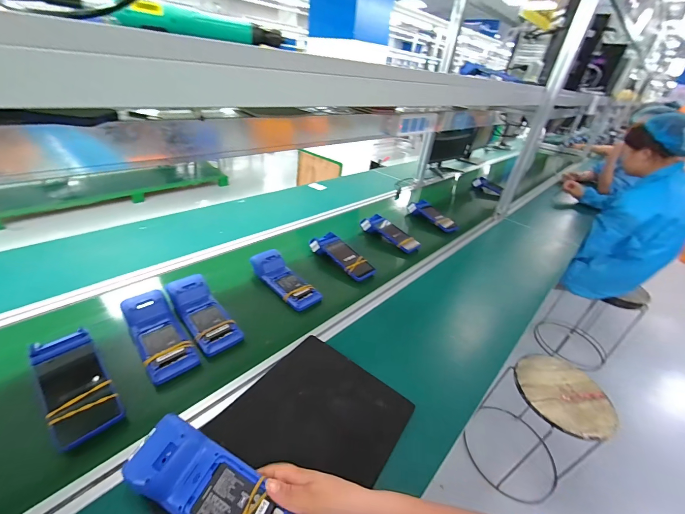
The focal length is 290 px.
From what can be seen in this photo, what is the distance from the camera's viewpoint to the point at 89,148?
836 millimetres

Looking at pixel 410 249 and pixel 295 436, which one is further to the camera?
pixel 410 249

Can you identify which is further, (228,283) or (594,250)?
(594,250)

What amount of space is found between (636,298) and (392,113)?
59.58 inches

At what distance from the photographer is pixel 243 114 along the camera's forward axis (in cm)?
49.9

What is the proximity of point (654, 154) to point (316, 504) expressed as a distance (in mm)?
1678

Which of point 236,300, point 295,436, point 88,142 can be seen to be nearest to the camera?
point 295,436

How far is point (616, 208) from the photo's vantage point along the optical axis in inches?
50.18

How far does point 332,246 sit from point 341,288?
0.132 m

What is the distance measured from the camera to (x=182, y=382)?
0.539 metres

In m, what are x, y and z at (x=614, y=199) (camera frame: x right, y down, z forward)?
(1.251, -0.265, 1.346)

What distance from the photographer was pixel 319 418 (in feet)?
1.652

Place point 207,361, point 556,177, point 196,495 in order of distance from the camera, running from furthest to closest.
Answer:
point 556,177, point 207,361, point 196,495

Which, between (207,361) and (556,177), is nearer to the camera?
(207,361)

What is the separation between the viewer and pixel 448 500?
3.412 feet

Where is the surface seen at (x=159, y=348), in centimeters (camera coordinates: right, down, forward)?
(-35.5, 17.7, 56.9)

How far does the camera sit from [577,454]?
1064 mm

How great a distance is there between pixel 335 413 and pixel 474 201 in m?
2.396

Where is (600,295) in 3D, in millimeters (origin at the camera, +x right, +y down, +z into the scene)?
(1223, 184, 1387)

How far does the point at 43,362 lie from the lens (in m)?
0.488

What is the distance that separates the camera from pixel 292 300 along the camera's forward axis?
2.333 ft

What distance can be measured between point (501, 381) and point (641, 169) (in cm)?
105.0

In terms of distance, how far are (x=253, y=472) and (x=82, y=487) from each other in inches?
9.23
